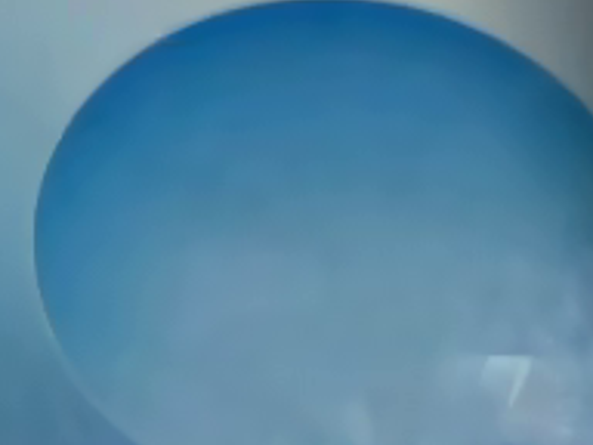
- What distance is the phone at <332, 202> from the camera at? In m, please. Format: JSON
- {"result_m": 0.070}
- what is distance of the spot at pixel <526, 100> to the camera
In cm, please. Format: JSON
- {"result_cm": 6.5}
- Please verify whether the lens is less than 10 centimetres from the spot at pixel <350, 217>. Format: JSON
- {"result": true}
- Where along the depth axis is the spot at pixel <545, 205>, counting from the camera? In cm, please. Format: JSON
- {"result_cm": 6.8}
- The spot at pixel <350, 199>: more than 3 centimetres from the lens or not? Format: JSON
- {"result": true}
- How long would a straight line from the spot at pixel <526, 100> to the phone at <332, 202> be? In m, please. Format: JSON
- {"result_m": 0.015}
